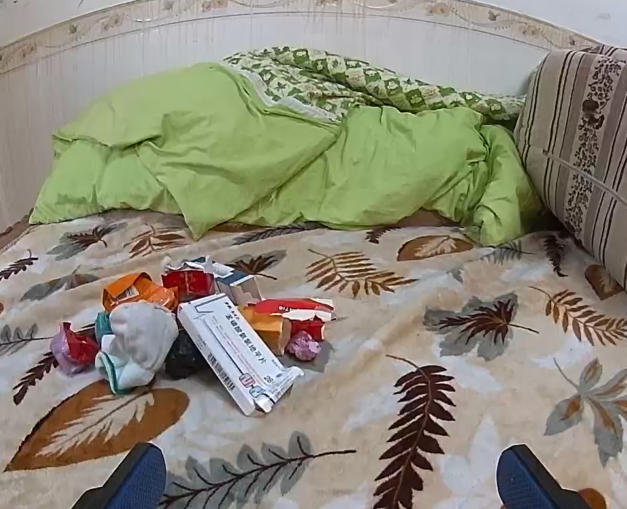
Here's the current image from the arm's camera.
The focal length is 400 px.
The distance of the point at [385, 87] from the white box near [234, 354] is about 30.1 inches.
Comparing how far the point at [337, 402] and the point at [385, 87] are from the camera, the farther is the point at [385, 87].
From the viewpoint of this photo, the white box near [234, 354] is 13.0 inches away.
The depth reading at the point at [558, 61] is 23.9 inches.
